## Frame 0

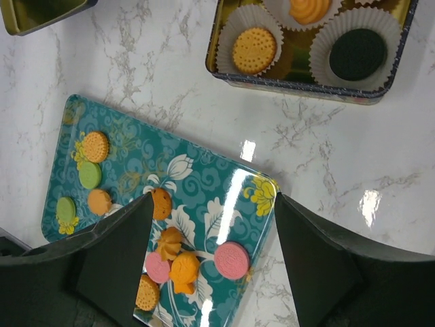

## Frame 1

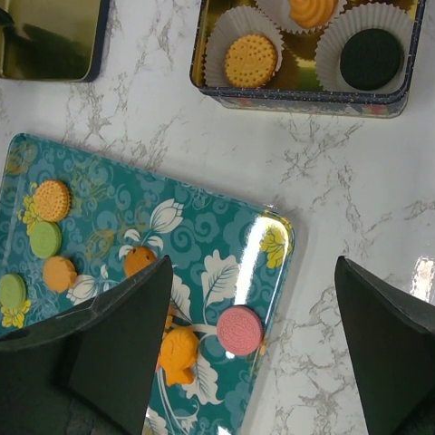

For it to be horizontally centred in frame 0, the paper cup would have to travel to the left.
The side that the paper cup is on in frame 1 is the right.
